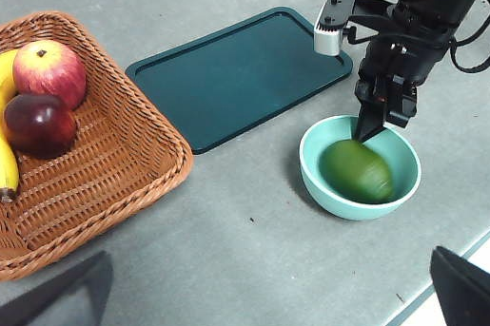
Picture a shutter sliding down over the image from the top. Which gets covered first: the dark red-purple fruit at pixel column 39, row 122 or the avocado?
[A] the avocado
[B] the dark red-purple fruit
B
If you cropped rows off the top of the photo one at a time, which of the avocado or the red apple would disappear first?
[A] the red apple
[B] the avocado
A
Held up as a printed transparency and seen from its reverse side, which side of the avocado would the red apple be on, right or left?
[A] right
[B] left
A
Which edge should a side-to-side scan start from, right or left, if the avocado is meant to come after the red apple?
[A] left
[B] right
A
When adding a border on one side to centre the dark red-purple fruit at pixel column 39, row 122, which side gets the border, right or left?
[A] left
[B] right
A
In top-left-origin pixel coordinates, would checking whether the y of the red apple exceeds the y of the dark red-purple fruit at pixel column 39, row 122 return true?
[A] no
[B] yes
A
